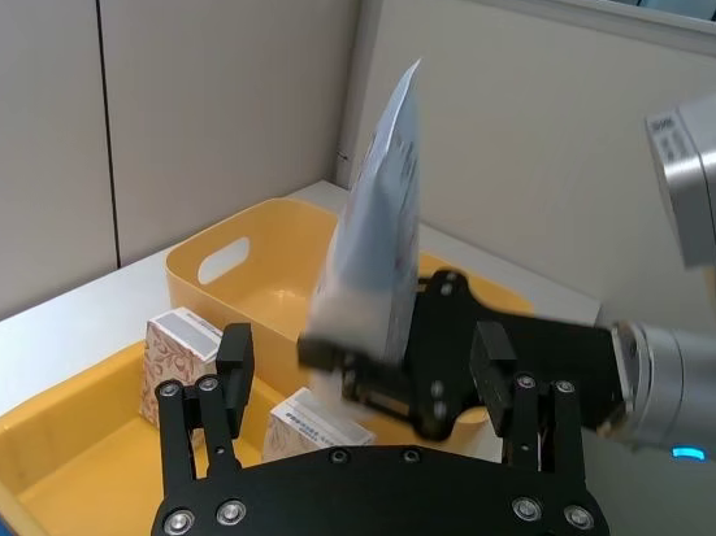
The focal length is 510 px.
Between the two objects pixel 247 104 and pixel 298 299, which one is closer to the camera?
pixel 298 299

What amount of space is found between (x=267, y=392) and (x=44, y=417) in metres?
0.153

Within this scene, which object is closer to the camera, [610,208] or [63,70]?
[63,70]

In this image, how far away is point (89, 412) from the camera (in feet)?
1.227

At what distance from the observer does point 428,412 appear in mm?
228

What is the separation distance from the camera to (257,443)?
415 mm

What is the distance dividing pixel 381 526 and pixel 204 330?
1.028ft

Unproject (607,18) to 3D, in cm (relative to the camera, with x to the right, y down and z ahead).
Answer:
(30.0, -30.0, 62.5)

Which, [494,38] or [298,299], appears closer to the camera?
[298,299]

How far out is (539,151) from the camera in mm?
724

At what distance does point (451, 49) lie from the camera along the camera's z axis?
29.22 inches

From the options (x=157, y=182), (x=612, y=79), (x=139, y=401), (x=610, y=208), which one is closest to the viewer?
(x=139, y=401)

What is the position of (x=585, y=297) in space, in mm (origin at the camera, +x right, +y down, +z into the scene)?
(328, 44, 744)

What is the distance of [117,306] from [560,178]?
593mm

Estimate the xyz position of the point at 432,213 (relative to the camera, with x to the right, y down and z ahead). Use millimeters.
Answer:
(122, -90, 852)

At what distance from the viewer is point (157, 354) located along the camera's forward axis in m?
0.386

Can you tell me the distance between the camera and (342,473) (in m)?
0.108

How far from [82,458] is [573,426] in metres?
0.383

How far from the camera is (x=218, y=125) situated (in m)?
0.642

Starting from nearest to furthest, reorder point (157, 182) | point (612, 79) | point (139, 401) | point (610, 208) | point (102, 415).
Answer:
1. point (102, 415)
2. point (139, 401)
3. point (157, 182)
4. point (612, 79)
5. point (610, 208)

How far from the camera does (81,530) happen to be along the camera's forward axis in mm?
339

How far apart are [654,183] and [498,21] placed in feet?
0.966

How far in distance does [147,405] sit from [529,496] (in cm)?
38.0
